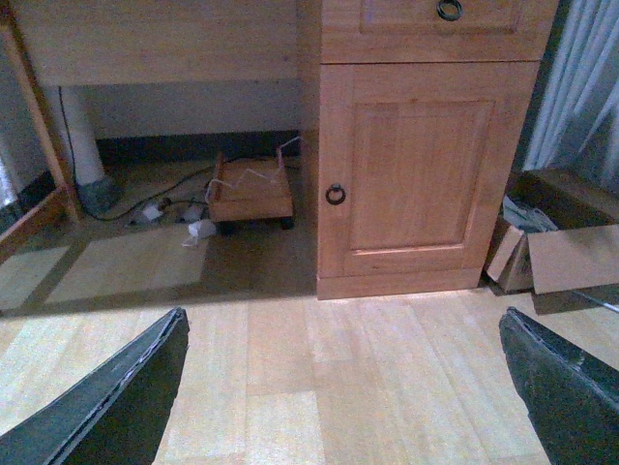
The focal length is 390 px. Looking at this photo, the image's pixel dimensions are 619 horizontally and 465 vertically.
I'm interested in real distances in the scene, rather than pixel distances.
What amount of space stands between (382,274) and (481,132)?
366 mm

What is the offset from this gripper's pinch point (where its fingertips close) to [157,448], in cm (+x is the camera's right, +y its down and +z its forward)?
(-4.2, 2.5, -1.5)

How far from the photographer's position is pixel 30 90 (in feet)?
3.49

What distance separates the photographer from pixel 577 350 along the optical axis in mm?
81

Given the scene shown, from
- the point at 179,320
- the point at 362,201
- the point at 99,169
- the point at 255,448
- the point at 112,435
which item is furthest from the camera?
the point at 99,169

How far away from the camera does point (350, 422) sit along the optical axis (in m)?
0.66

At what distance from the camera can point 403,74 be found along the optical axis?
68.2 cm

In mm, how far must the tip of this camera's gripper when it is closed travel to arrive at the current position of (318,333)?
761

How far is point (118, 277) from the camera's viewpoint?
40.26 inches

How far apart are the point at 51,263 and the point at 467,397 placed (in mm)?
1110

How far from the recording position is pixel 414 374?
29.11 inches

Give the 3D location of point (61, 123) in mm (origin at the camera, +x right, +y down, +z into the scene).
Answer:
(-769, -351, 1181)

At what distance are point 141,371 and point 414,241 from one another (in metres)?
0.83

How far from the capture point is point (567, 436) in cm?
7.8

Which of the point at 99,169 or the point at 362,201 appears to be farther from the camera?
the point at 99,169

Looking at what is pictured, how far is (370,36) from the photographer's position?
0.64 metres

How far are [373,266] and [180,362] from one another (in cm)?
80.8

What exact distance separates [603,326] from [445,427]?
427 millimetres

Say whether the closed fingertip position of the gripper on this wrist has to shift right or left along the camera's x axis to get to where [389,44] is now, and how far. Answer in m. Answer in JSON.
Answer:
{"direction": "right", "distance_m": 0.128}

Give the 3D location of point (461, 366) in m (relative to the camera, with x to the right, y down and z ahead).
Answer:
(0.300, 0.255, 0.755)

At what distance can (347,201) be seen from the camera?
80.1cm

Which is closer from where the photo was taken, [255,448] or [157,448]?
[157,448]

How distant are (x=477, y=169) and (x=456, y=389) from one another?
0.44 metres

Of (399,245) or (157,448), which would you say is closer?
(157,448)

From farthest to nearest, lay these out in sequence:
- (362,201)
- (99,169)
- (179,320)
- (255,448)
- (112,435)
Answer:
(99,169) > (362,201) > (255,448) > (179,320) > (112,435)

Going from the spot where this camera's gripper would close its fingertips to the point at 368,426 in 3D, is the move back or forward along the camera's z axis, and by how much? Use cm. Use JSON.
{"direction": "forward", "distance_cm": 55.2}

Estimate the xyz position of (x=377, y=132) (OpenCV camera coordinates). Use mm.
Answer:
(130, -200, 735)
